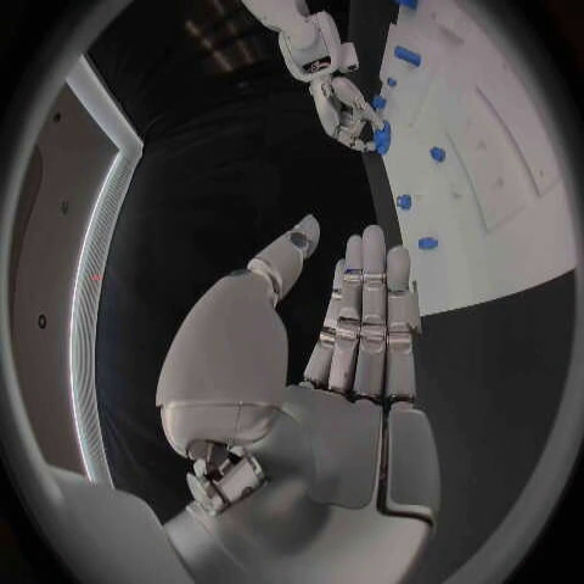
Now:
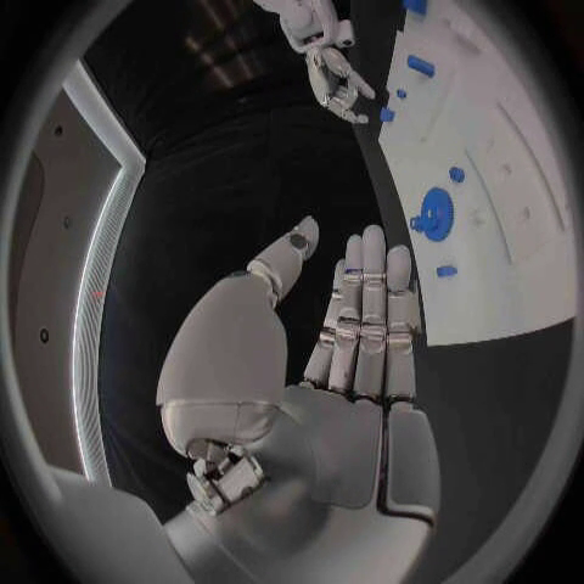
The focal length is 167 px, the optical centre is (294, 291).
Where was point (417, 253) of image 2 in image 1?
[403, 229]
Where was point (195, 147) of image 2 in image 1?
[193, 131]
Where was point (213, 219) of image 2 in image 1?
[210, 200]
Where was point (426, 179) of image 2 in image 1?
[412, 160]
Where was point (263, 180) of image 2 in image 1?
[260, 164]
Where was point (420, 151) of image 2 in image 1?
[407, 136]
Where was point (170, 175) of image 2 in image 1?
[168, 158]
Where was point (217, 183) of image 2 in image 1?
[215, 165]
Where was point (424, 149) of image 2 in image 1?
[410, 133]
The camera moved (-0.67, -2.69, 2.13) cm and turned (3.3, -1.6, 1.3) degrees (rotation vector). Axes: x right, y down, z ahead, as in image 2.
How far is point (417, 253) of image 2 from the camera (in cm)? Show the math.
Match in image 1: (403, 229)
Lens distortion: too large to triangulate
Estimated depth ≈ 24.7 cm
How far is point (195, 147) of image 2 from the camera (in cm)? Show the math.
Match in image 1: (193, 131)
Lens distortion: too large to triangulate
Estimated depth ≈ 90.9 cm
